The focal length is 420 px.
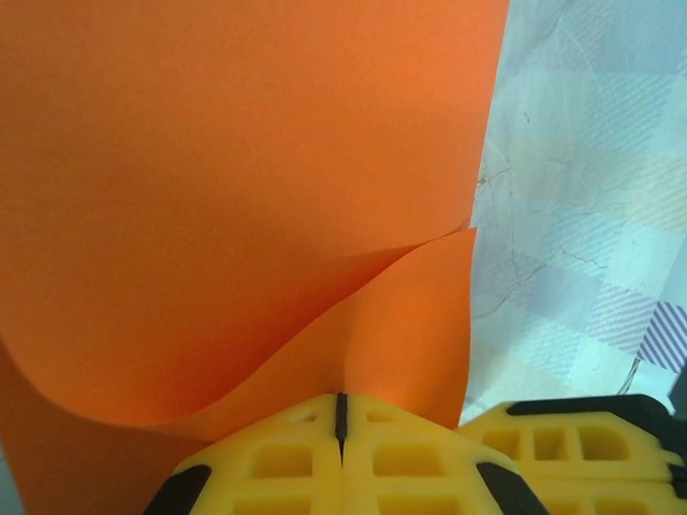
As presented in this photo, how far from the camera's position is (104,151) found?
0.152 feet

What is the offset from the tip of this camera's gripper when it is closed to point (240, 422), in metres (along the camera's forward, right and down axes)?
(-0.019, -0.018, -0.006)

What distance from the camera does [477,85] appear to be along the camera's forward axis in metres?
0.091

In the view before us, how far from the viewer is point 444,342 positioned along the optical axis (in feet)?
0.379

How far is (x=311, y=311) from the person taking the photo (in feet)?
0.258

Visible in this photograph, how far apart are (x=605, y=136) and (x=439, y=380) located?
0.396ft

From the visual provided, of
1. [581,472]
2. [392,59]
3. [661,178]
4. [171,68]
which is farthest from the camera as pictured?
[661,178]

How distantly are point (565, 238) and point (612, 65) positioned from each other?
0.208ft

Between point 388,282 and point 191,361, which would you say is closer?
point 191,361

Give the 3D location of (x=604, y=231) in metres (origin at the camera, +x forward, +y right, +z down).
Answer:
(0.209, 0.134, -0.014)

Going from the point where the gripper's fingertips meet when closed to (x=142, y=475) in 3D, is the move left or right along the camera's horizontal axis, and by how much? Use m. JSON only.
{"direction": "left", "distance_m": 0.030}

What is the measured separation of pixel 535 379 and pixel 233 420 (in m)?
0.183

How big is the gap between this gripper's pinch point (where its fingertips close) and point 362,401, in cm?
1.1

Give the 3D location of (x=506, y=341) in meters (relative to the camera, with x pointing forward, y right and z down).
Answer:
(0.161, 0.065, 0.032)

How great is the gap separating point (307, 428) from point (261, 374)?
1.2cm

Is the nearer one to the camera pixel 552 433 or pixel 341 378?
pixel 341 378

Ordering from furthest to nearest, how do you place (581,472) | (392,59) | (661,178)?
(661,178) > (581,472) > (392,59)

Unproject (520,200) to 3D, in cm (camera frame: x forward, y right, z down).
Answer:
(12.7, 5.5, -1.8)

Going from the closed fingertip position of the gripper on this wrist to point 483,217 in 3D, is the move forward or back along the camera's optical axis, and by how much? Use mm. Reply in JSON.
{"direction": "forward", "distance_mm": 21}

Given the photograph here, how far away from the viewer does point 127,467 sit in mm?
61

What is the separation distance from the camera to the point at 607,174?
0.589 ft

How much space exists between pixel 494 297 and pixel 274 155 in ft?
0.331

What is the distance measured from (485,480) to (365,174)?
5.2 cm

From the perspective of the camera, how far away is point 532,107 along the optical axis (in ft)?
0.371

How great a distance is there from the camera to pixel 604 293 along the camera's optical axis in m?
0.260

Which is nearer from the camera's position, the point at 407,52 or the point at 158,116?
the point at 158,116

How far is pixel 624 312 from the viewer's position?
33.6 centimetres
